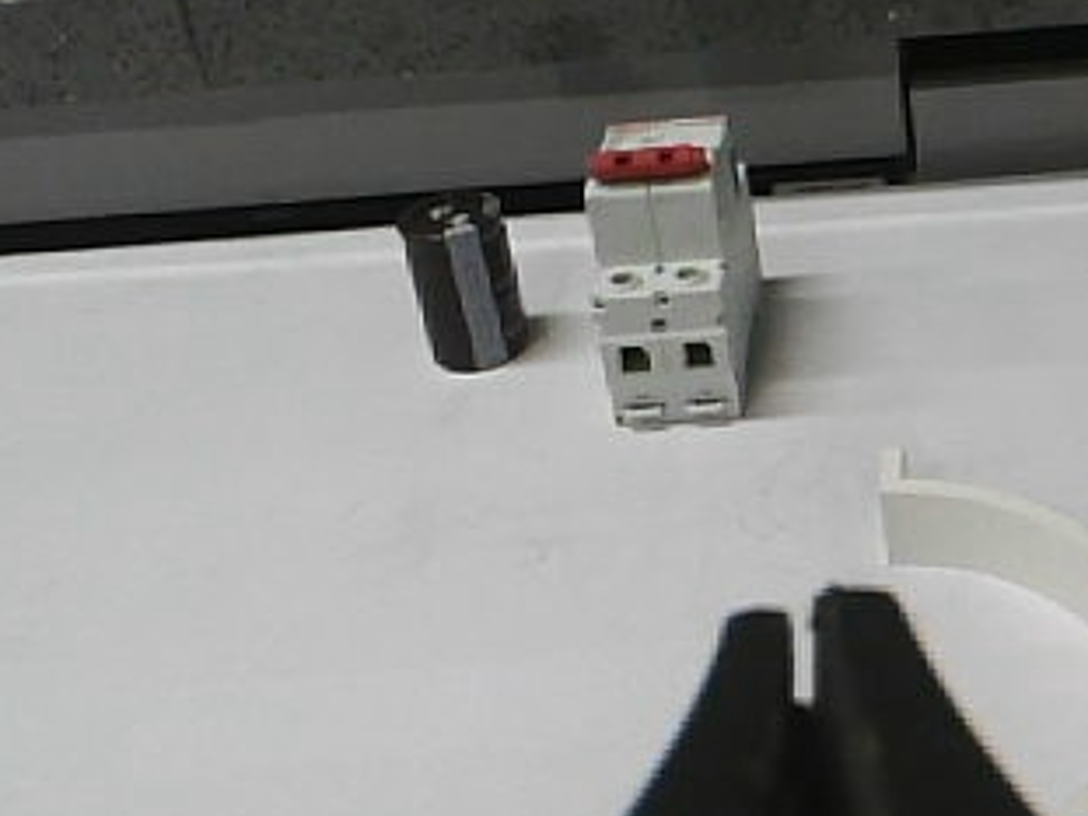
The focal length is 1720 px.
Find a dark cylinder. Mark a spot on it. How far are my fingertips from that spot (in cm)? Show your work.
Where the fingertips would meet: at (837, 737), depth ≈ 11.7 cm
Dark cylinder: at (460, 236), depth ≈ 48.8 cm
Ahead = object depth − fingertip depth = 48.8 − 11.7 = 37.1 cm
Right of the fingertips ≈ -9.7 cm
Down from the fingertips ≈ -4.0 cm
Straight-line distance = √(ahead² + right² + down²) = √(37.1² + (-9.7)² + (-4.0)²) = 38.6 cm
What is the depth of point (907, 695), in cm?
9.8
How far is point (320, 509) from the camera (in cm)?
45.3
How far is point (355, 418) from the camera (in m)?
0.491
